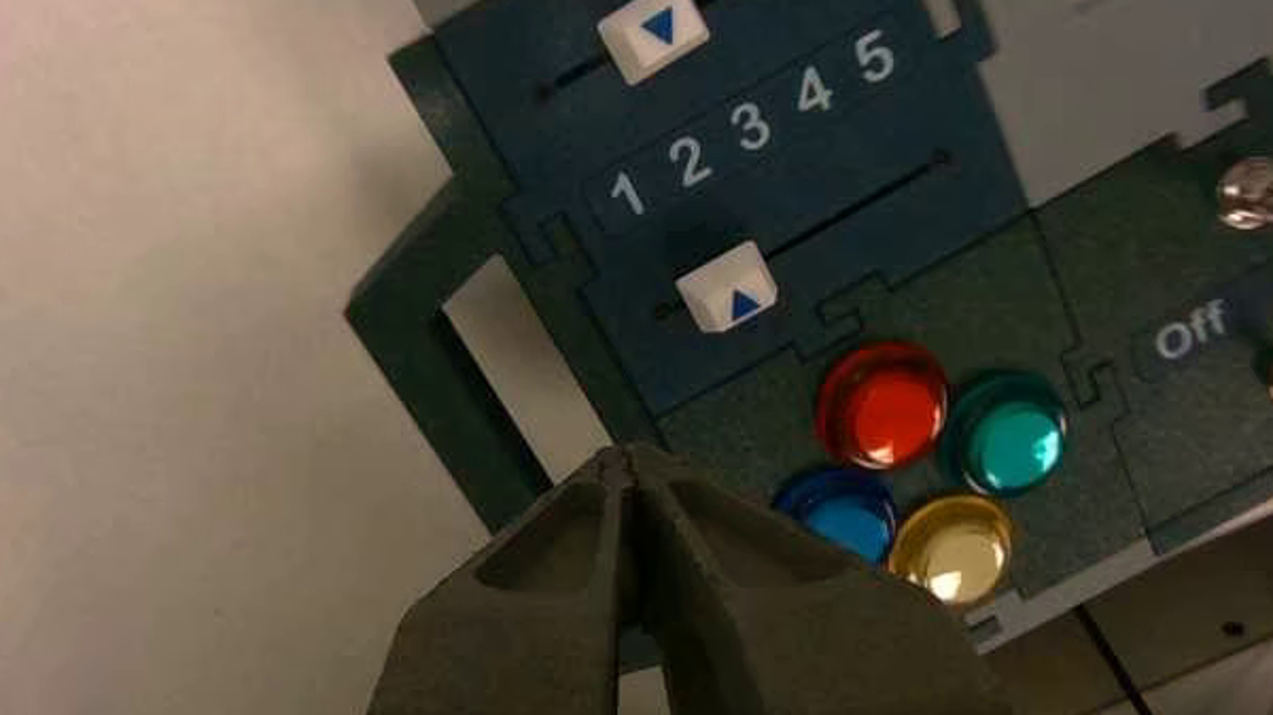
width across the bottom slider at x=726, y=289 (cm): 2
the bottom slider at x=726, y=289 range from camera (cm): 19
